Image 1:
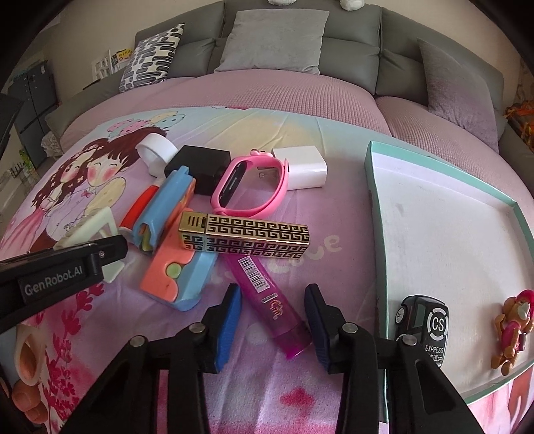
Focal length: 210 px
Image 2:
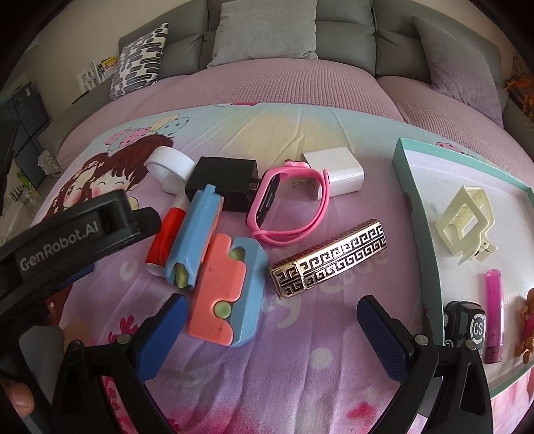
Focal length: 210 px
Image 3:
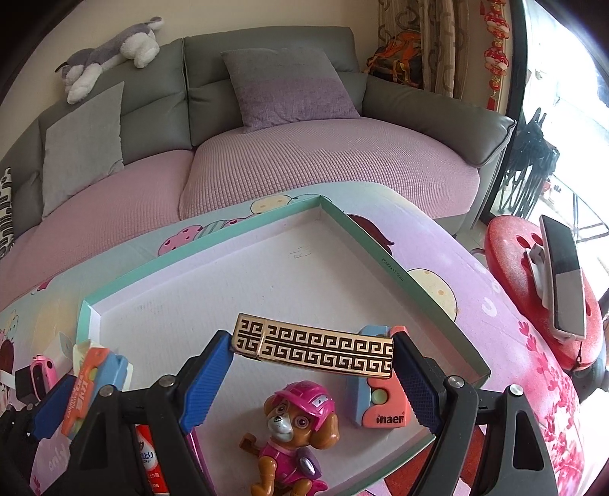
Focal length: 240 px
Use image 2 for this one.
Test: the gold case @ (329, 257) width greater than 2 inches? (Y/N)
N

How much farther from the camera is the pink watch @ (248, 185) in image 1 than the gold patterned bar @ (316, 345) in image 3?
2.9 inches

